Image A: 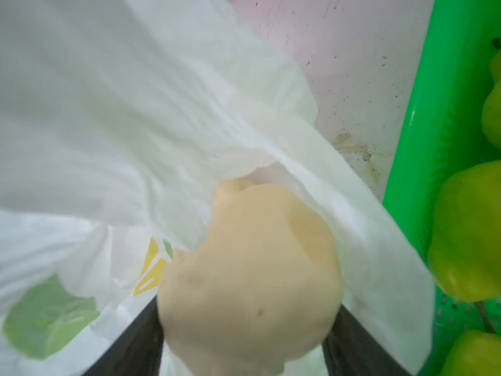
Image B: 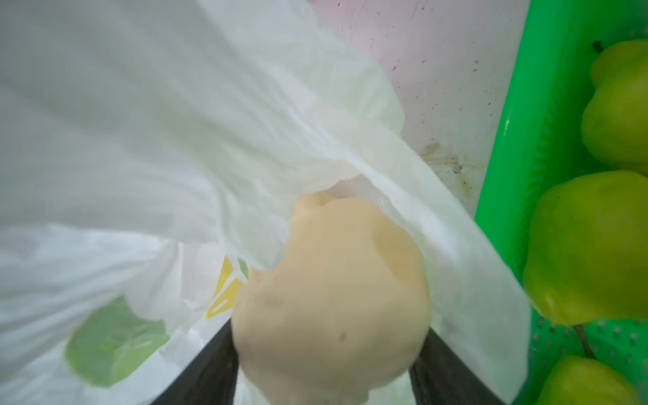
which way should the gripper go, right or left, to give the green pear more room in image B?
Left.

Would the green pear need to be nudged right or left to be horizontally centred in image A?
Left.

